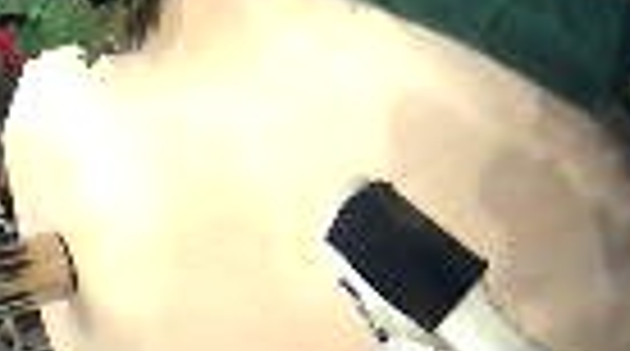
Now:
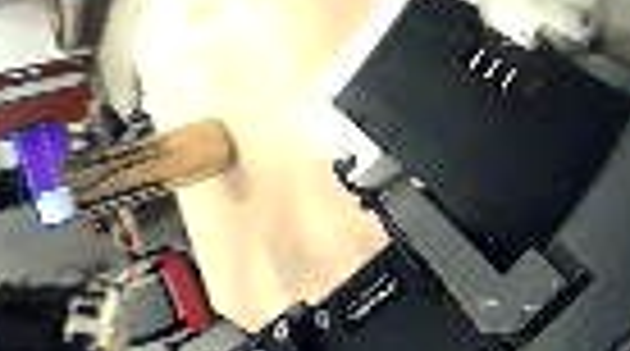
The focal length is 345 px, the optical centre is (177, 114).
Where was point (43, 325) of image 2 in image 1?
moved
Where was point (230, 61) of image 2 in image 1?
[68, 175]
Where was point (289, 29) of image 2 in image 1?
[110, 150]
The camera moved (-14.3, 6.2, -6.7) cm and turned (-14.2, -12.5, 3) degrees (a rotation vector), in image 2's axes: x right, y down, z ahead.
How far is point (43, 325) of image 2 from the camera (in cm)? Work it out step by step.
Match in image 1: it moved, so can't triangulate
Depth ≈ 29.5 cm
